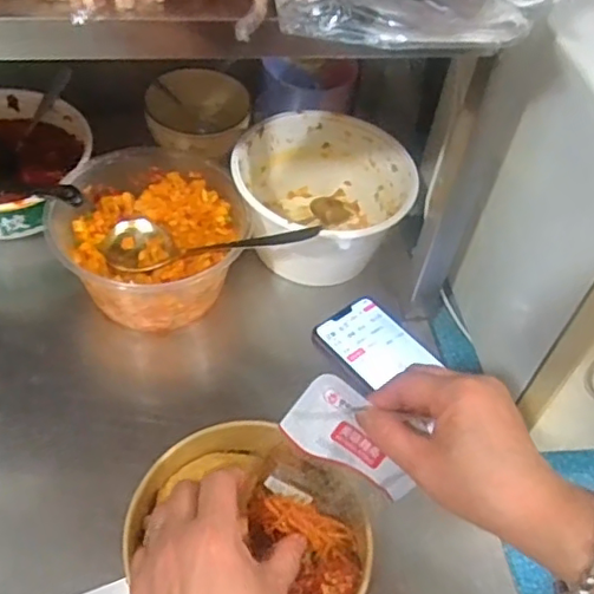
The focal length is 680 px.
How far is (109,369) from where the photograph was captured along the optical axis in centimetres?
64.7

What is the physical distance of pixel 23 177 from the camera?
2.183 feet

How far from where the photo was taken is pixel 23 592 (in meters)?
0.465

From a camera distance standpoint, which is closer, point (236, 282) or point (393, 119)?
point (236, 282)

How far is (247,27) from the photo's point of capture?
382mm

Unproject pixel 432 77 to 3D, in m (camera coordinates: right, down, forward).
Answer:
(0.158, -0.256, 0.788)

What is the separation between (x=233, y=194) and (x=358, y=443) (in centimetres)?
29.2

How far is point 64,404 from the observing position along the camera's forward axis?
0.564m

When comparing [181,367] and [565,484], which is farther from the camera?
[181,367]

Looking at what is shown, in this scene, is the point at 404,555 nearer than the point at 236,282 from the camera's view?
Yes

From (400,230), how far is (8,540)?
0.454 metres

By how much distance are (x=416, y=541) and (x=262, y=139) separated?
39.4 centimetres

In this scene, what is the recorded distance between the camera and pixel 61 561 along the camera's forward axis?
19.02 inches

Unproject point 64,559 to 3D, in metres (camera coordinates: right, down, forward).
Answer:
(-0.167, 0.188, 0.484)

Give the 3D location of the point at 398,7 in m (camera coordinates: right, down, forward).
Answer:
(0.055, -0.157, 0.368)

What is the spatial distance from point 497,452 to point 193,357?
395 millimetres

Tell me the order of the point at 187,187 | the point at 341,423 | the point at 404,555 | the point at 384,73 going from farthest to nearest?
1. the point at 384,73
2. the point at 187,187
3. the point at 404,555
4. the point at 341,423

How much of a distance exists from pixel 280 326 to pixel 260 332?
0.021 m

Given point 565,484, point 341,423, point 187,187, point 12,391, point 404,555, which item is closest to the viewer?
point 565,484

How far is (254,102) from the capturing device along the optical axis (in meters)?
0.740

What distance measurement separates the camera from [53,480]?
1.710 ft

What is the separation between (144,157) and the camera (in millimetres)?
639

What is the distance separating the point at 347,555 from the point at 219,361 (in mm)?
272
